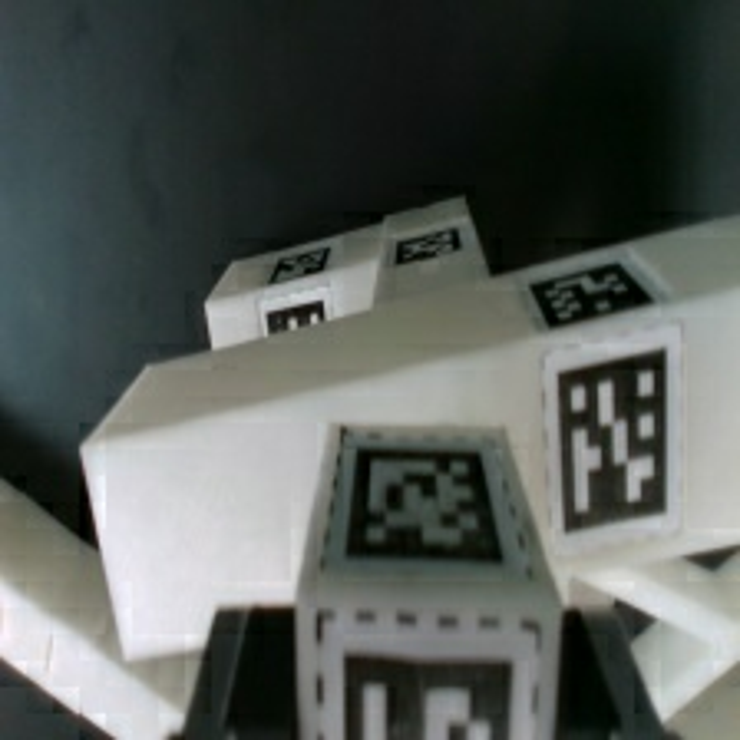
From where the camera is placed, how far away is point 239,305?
0.177 meters

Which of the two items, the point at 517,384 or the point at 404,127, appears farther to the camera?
the point at 404,127

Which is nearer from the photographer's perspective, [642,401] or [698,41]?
[642,401]

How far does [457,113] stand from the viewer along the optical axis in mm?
190

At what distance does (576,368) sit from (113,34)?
17.8 centimetres

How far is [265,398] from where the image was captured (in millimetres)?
110

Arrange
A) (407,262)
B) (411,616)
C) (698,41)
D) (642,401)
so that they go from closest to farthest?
(411,616), (642,401), (407,262), (698,41)

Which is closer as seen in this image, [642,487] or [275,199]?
[642,487]

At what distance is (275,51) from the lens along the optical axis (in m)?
0.191

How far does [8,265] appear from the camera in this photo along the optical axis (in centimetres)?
21.4

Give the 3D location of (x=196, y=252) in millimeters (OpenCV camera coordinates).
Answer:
(-71, -25, 207)

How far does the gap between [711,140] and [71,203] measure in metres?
0.241

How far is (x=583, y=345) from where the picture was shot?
0.099 meters

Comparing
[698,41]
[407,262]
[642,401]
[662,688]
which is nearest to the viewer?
[642,401]

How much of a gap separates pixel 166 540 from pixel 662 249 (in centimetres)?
11.4

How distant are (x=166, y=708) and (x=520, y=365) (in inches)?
6.96

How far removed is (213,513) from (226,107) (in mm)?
112

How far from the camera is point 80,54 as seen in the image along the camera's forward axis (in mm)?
196

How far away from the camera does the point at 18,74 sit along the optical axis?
199 millimetres

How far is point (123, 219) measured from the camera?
20.7cm

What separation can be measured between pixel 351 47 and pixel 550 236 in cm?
8.3

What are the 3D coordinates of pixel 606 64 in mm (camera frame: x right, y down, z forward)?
(81, -59, 184)

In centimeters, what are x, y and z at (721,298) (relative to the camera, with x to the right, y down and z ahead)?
(6.3, -0.7, 9.5)
